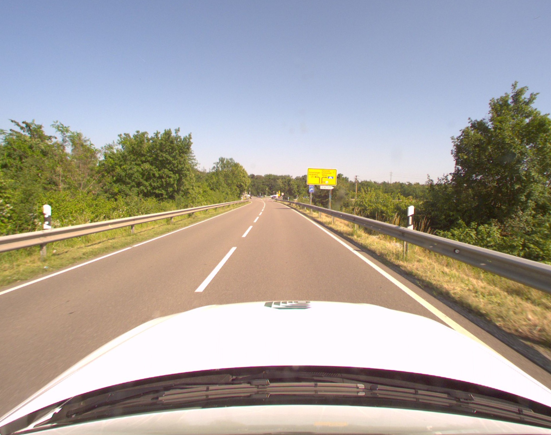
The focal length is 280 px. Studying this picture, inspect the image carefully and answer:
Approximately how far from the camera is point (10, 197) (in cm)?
885

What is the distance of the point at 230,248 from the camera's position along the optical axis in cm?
841

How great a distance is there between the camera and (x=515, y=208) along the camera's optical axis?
9709mm

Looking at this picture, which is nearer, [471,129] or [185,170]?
[471,129]

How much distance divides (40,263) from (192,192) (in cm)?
2313

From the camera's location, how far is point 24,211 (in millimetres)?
8637

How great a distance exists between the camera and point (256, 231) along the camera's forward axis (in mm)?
12170

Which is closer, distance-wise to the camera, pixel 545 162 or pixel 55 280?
pixel 55 280

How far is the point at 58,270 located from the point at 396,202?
17160 millimetres

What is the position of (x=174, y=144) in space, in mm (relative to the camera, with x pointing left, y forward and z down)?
(8333, 22977, -5937)

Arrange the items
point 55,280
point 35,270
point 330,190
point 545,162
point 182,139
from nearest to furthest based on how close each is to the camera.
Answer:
point 55,280 < point 35,270 < point 545,162 < point 182,139 < point 330,190

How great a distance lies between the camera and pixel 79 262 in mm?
7085

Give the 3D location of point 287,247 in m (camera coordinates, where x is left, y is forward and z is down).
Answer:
(-0.36, 8.42, 0.85)

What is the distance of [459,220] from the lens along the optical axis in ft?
37.5

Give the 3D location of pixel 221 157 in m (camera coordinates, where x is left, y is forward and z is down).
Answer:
(11.04, 57.02, -12.11)

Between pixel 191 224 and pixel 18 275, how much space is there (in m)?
10.6

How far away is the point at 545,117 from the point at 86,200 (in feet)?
60.8

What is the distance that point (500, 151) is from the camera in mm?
9466

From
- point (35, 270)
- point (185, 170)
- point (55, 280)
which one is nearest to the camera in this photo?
point (55, 280)

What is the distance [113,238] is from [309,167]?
2269 centimetres

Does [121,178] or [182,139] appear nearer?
[121,178]

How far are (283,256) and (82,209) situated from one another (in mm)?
8916

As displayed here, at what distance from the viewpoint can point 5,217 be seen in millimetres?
8270
